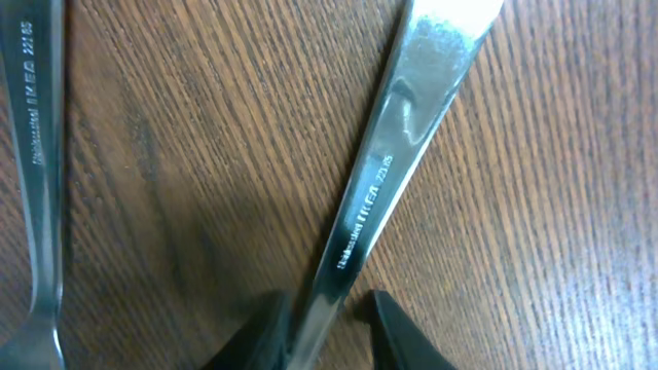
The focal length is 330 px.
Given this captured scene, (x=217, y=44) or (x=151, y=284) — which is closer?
(x=217, y=44)

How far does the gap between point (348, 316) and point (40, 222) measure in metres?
0.088

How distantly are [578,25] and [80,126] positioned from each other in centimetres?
11.8

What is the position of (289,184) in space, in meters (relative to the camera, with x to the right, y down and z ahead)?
(-0.009, 0.000, 0.085)

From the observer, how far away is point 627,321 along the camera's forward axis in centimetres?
9.6

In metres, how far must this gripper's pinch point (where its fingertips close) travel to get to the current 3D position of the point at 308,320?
0.007

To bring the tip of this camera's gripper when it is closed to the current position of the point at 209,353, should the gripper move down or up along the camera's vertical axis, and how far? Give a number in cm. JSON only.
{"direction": "down", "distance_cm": 1.7}

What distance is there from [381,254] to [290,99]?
47 mm

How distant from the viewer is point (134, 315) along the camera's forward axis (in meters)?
0.099

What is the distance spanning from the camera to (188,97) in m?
0.079

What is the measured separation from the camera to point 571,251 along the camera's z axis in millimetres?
89

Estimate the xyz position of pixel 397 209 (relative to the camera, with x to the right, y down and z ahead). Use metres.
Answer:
(0.018, 0.007, 0.086)

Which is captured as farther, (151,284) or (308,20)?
(151,284)

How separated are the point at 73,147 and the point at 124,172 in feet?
0.045

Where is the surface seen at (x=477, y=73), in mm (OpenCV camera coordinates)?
(35, -25, 76)

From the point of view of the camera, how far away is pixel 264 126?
81 millimetres

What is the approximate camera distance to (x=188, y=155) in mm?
83

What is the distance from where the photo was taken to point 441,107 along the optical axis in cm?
7.7

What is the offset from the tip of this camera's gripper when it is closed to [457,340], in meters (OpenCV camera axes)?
(0.039, 0.012, 0.004)

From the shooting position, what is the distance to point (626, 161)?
81 mm

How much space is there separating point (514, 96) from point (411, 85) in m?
0.025

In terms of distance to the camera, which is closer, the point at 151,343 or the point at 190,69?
the point at 190,69

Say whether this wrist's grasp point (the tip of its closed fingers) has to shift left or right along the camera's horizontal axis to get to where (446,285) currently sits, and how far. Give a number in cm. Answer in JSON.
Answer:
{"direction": "right", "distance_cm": 3.4}

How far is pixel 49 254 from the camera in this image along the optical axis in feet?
0.299

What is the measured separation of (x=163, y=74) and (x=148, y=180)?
0.089 feet
